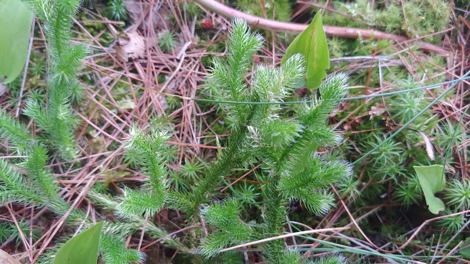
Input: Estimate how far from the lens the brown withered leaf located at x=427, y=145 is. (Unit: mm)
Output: Somewhere near 150 mm.
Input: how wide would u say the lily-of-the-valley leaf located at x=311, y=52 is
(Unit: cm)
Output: About 2.0 cm across.
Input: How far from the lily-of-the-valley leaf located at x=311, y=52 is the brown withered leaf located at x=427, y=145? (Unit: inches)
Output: 2.8 in
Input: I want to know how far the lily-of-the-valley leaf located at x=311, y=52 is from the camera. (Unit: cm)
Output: I'd estimate 14.7 cm.
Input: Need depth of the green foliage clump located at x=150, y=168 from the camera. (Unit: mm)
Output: 118 mm.
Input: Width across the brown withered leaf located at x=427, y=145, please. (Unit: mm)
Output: I'd put it at 3 mm.
